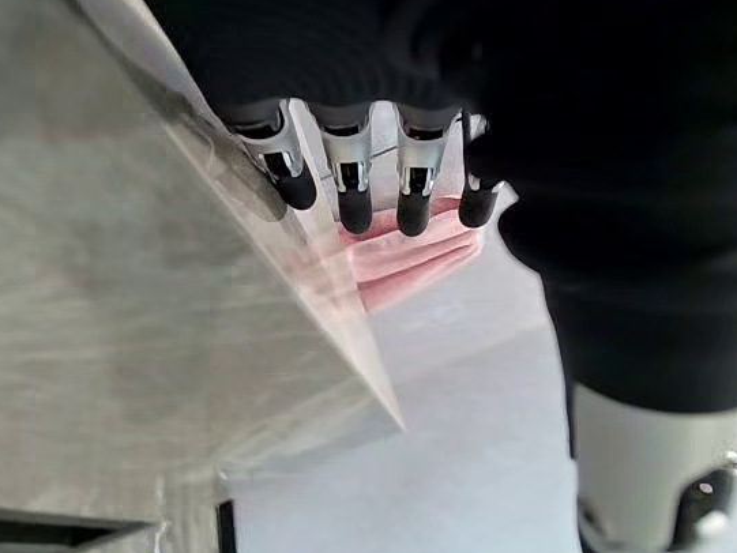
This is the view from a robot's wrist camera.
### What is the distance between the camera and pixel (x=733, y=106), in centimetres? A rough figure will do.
5 centimetres

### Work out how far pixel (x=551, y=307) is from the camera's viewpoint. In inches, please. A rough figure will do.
3 inches

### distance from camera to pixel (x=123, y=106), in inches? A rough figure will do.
3 inches

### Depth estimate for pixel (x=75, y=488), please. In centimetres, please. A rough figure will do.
19 centimetres

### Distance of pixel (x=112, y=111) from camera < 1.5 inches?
no

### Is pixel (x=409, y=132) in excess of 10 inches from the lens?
no

